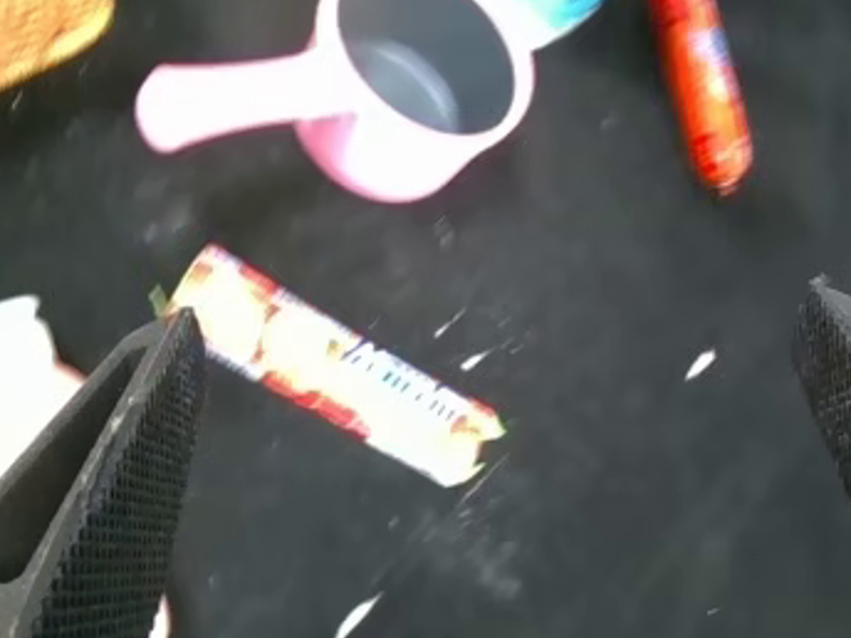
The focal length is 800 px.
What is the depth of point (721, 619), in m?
0.352
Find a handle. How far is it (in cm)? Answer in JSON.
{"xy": [199, 102], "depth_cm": 24.8}
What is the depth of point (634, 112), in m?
0.433
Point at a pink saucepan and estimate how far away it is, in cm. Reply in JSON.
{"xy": [426, 105], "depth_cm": 35.9}
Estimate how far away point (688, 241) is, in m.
0.420
